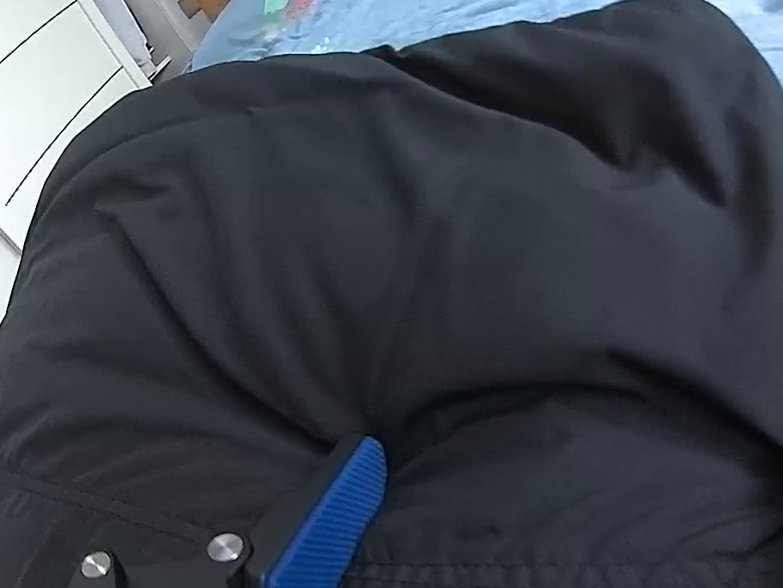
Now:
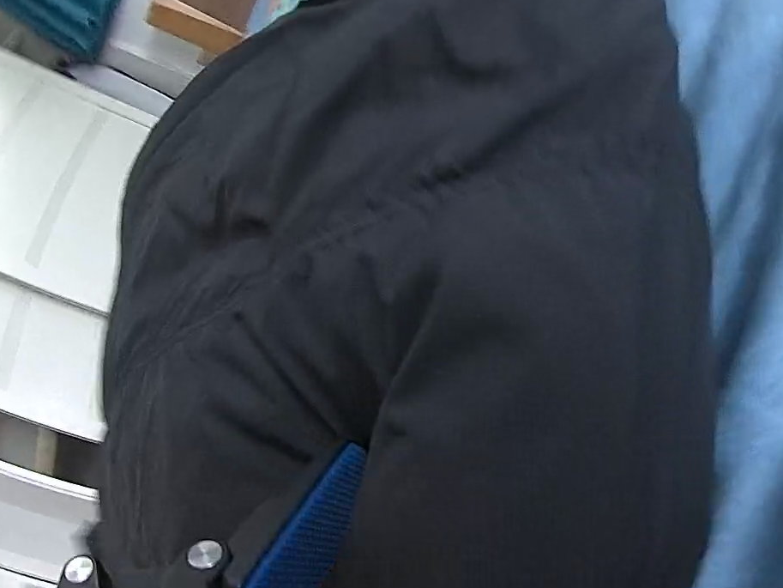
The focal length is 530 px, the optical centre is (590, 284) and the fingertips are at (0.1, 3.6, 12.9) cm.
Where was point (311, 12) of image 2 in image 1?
[420, 89]
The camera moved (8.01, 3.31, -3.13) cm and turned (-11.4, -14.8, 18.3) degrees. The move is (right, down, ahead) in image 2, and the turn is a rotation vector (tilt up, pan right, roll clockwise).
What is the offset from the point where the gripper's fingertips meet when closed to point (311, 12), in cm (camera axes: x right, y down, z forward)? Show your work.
Match in image 1: (420, 89)
Lens distortion: too large to triangulate
Depth by eye ~ 17.9 cm
Right of the camera ~ -11.7 cm
Down from the camera ~ -11.5 cm
Offset = (right, down, depth) - fingertips = (-11.7, -11.5, 17.9) - (0.1, 3.6, 12.9) = (-11.8, -15.1, 5.0) cm
Would the fingertips close on that exact spot? no
